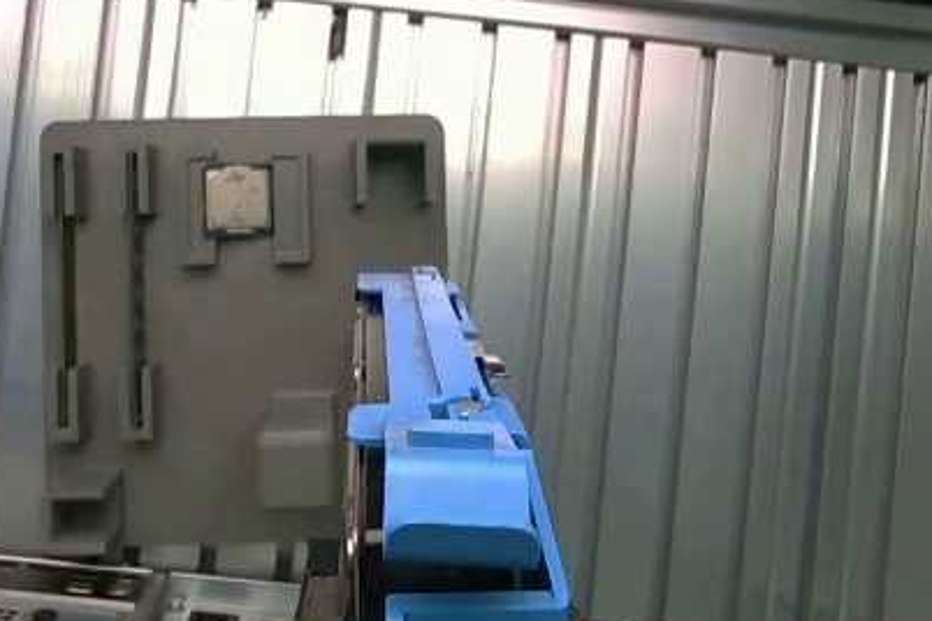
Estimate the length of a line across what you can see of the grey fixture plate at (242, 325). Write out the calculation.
True size ≈ 23.4 cm
Edge pixels: (244, 119), (244, 571)
Size in the image = 571 - 119 = 452 px
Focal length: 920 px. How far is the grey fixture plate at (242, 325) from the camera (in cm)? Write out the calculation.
Depth = focal length × true size / size in the image = 920 × 23.4 / 452 = 47.6 cm
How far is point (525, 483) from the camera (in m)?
0.108
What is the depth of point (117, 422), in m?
0.463
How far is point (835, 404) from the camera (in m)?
0.493
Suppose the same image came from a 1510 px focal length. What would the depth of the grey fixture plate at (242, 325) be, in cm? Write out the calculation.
Depth = focal length × true size / size in the image = 1510 × 23.4 / 452 = 78.2 cm
